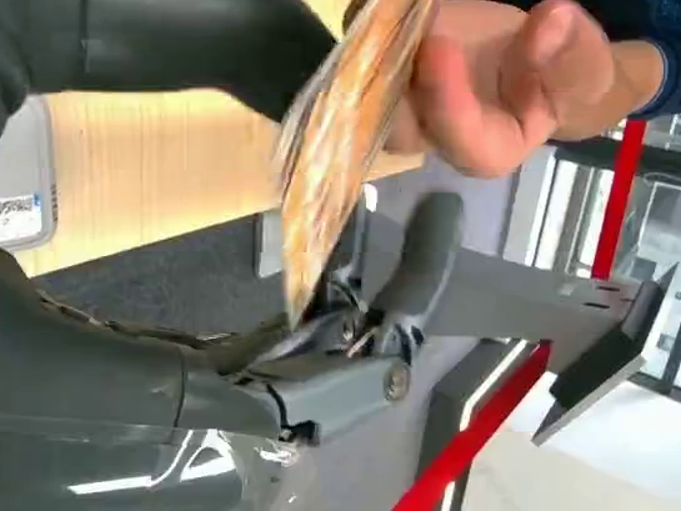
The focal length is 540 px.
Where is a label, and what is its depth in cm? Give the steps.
Location: (14, 213)
Edge pixels: (12, 198), (17, 240)
Apparent span = √((17 - 12)² + (240 - 198)²) = 42 px
True span ≈ 2.2 cm
Depth = focal length × true span / apparent span = 540 × 2.2 / 42 = 28.3 cm
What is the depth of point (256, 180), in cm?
44.8
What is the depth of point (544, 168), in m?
3.33
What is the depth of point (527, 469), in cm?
297.7
